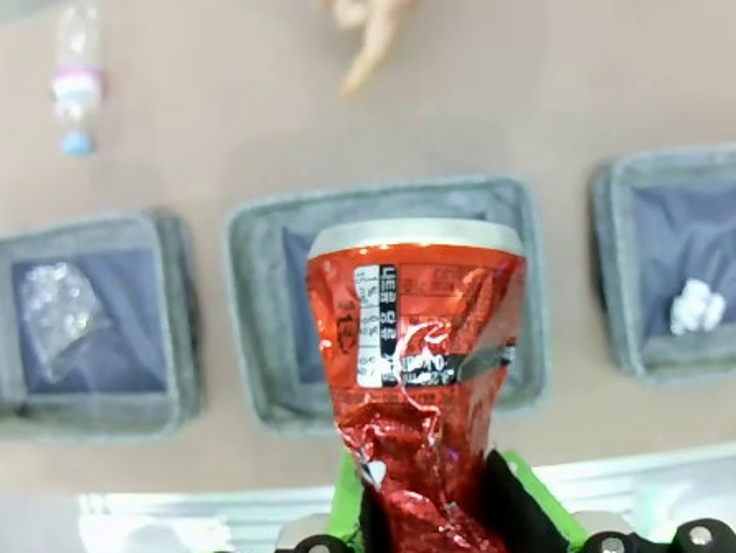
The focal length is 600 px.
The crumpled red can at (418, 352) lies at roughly 11.5 cm from the camera.
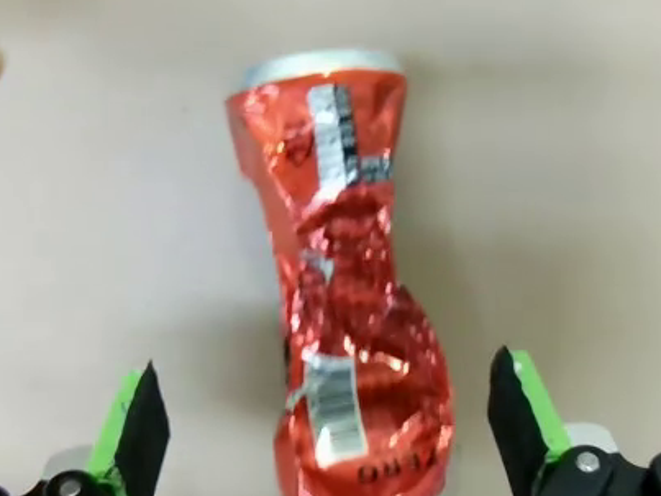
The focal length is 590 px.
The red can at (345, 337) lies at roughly 15.5 cm from the camera.
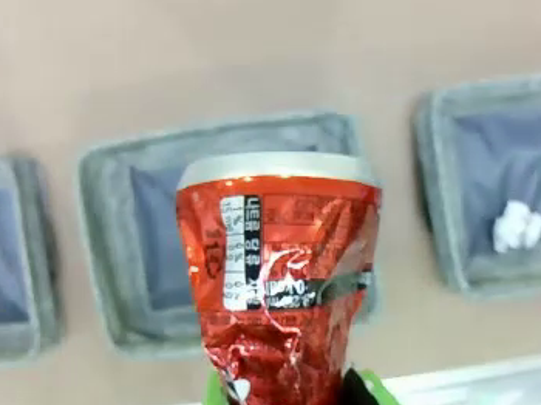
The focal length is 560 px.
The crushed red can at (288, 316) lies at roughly 11.7 cm from the camera.
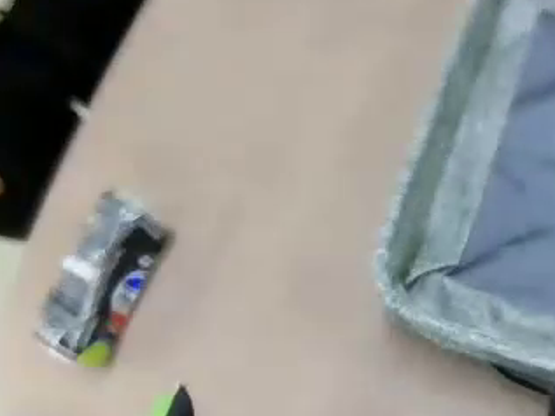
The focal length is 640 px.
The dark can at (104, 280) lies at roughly 39.5 cm from the camera.
